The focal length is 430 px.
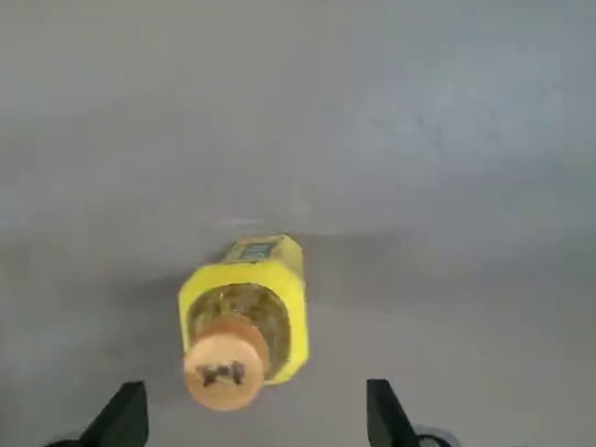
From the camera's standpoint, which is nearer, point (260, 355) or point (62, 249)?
point (260, 355)

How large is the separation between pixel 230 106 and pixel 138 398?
0.272 m

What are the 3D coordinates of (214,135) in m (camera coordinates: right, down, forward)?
(-0.070, -0.073, 0.359)

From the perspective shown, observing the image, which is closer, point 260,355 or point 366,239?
point 260,355

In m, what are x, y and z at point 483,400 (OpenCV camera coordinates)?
(0.162, 0.155, 0.372)

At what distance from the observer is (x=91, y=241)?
14.43 inches

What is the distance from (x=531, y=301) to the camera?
366 mm

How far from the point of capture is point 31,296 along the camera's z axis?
0.371 m

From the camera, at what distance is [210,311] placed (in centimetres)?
17.7

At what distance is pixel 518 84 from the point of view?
35.5 cm

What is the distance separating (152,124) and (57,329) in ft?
0.666

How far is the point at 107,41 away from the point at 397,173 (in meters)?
0.266

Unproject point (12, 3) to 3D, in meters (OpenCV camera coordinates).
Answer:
(-0.240, -0.185, 0.354)

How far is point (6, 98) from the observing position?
35.9cm

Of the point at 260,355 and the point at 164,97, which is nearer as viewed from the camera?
the point at 260,355

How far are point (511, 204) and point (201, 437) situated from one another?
341mm

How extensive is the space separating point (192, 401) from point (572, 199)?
37.0cm

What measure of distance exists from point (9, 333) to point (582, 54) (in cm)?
54.5

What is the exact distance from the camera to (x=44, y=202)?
36.5cm

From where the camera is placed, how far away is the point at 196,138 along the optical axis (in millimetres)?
359

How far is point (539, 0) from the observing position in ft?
1.153
